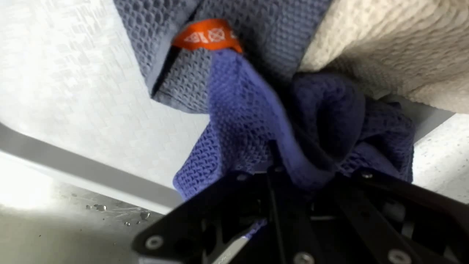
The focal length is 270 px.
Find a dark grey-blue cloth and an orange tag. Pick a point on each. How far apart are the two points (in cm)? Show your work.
Dark grey-blue cloth: at (271, 29), depth ≈ 12.3 cm
Orange tag: at (209, 35), depth ≈ 12.9 cm
Difference in the image plane ≈ 2.9 cm
Depth difference = 12.9 − 12.3 = 0.6 cm
Straight-line distance = √(difference in the image plane² + depth difference²) = √(2.9² + 0.6²) = 3.0 cm
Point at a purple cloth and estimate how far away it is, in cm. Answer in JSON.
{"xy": [242, 106], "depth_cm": 14.1}
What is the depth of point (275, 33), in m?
0.122
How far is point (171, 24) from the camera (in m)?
0.135
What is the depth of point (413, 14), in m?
0.103
